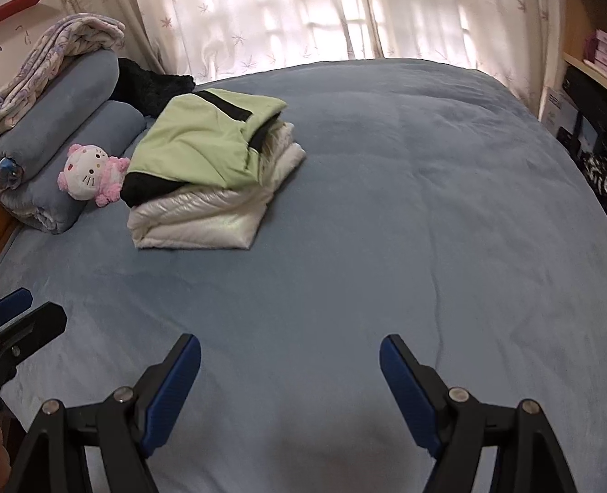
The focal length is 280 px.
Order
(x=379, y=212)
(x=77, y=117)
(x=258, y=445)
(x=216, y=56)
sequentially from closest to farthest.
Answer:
(x=258, y=445)
(x=379, y=212)
(x=77, y=117)
(x=216, y=56)

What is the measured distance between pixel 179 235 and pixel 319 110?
0.617 metres

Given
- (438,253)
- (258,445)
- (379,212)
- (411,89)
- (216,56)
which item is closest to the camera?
(258,445)

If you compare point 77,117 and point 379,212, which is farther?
point 77,117

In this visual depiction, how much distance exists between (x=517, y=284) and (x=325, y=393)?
370mm

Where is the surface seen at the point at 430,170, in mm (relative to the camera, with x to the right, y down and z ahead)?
(295, -178, 589)

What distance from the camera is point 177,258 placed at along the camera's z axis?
0.525m

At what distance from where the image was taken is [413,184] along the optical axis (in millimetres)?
562

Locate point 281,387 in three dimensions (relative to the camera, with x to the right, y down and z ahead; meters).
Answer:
(-0.029, 0.189, 0.341)

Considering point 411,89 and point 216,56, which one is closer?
point 411,89

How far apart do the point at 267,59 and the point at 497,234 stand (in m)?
1.190

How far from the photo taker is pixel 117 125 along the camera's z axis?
2.558 ft

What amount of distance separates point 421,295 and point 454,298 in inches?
2.20

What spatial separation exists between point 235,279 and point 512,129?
3.099ft

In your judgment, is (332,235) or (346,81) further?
(346,81)

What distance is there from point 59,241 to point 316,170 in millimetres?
831

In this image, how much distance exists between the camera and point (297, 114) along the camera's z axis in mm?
836

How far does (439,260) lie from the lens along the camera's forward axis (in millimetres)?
437

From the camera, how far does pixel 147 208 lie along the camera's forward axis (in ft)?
1.434

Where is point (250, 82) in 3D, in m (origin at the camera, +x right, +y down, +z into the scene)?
(-0.228, -0.745, 1.096)

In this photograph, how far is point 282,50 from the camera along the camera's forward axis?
1.057 metres

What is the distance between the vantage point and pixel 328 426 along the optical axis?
299mm

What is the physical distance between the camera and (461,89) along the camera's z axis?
84.2 centimetres
